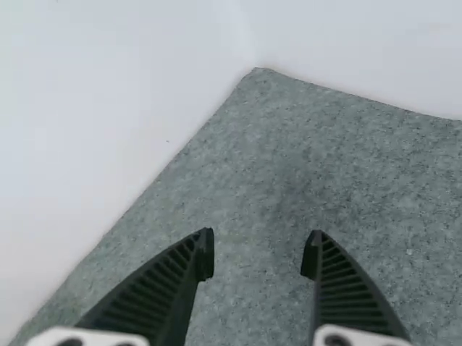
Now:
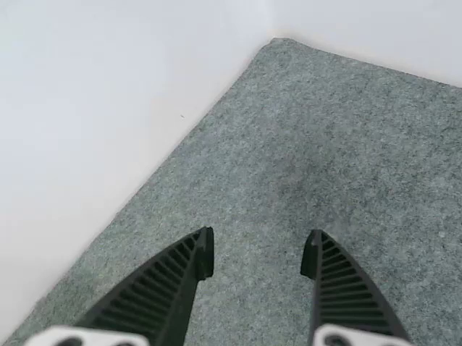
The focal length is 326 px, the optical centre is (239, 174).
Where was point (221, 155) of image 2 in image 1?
[204, 179]
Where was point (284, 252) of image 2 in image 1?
[264, 272]
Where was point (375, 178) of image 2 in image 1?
[348, 199]
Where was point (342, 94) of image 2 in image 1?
[318, 120]
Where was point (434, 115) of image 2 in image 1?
[401, 140]
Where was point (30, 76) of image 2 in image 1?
[20, 106]
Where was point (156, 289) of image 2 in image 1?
on the gripper
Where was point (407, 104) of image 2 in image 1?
[376, 130]
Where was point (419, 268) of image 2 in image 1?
[390, 284]
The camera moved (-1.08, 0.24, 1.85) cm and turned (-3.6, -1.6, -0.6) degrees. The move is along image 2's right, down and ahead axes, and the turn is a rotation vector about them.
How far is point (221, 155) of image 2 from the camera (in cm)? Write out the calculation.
Same point in image 1: (204, 179)
Lens distortion: small
With the camera's turn undone = (204, 179) rotated by (3.6, 1.6, 0.6) degrees = (213, 158)
Shift in x = 213 − 221 = -8 px, too small to triangulate
Depth ≈ 41.0 cm
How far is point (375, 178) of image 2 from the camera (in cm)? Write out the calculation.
Same point in image 1: (348, 199)
Lens distortion: small
With the camera's turn undone = (348, 199) rotated by (3.6, 1.6, 0.6) degrees = (358, 180)
Shift in x = 358 − 375 = -17 px
Pixels from centre = 358 − 239 = 119 px
Depth = (focal length × move right − pixels from centre × move ahead) ÷ shift = (326 × (-1.08) − 119 × 1.85) ÷ (-17) = (-352.08 − 220.15) ÷ (-17) = -572.23 ÷ (-17) = 33.7 cm
